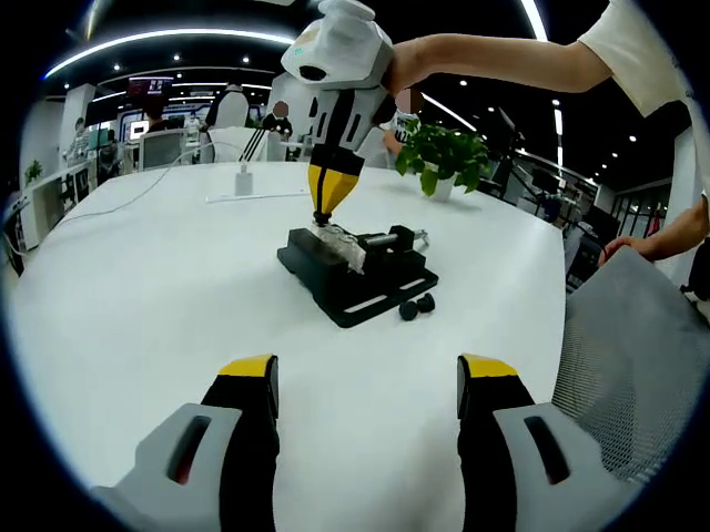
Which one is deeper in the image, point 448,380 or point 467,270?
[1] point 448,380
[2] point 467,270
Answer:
[2]
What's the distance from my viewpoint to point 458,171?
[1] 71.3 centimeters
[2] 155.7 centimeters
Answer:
[1]
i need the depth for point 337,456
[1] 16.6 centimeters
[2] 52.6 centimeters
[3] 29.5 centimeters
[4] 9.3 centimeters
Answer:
[4]
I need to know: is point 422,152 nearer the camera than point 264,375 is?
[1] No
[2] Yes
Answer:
[1]
